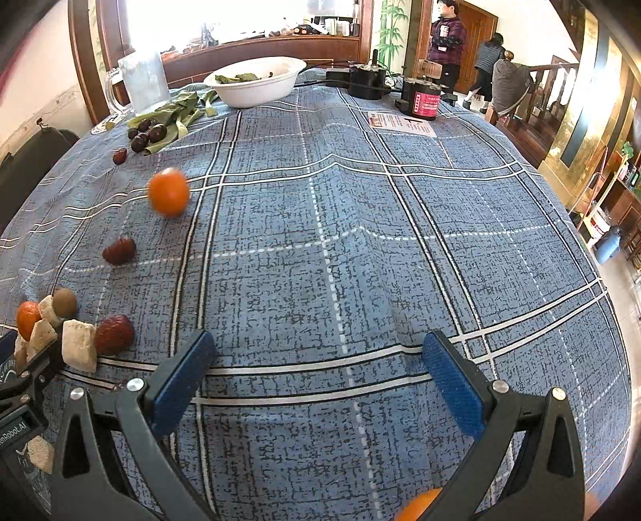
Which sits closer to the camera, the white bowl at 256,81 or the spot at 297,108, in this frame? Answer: white bowl at 256,81
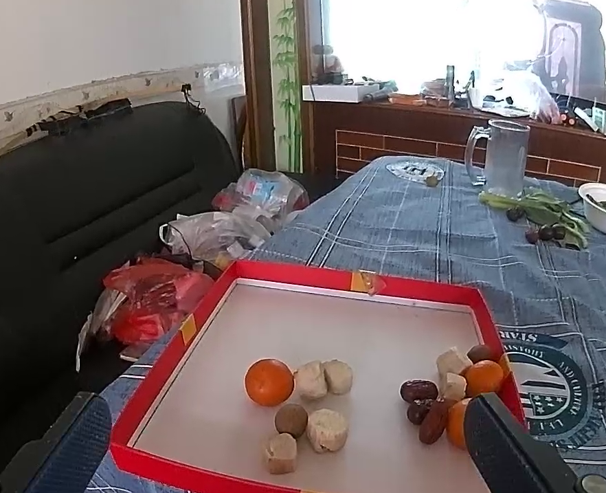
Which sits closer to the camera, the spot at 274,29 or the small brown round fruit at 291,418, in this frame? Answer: small brown round fruit at 291,418
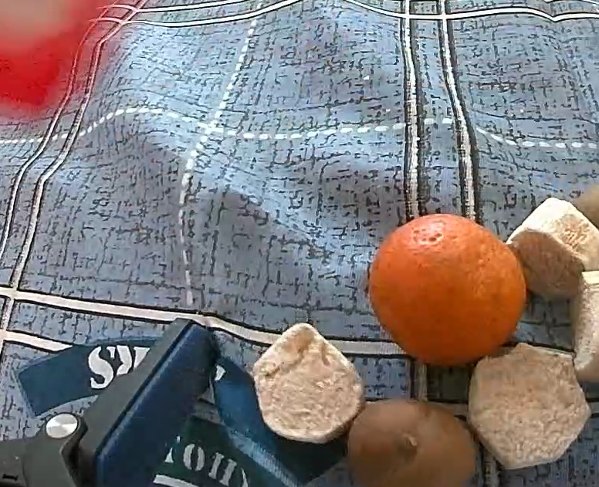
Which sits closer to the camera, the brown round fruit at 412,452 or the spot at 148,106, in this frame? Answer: brown round fruit at 412,452
